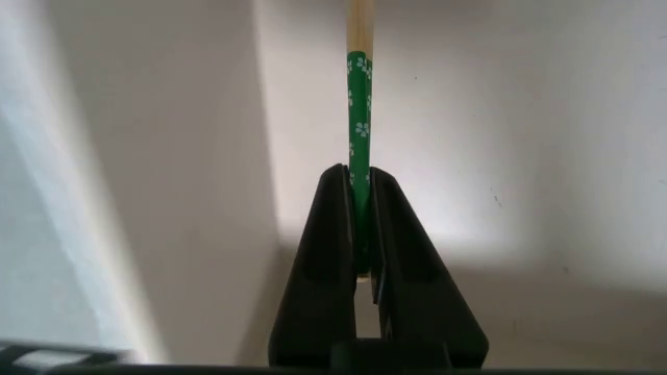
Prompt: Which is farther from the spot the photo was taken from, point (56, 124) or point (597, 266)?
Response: point (597, 266)

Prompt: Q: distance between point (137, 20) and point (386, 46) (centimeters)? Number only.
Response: 13.3

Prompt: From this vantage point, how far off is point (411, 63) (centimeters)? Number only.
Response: 20.4

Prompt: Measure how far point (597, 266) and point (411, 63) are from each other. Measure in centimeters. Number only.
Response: 18.6

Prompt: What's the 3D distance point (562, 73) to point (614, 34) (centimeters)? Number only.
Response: 2.8

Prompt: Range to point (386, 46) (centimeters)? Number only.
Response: 20.3

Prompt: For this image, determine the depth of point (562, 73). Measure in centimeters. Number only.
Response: 19.1

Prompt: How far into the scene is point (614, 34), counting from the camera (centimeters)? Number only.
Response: 17.9

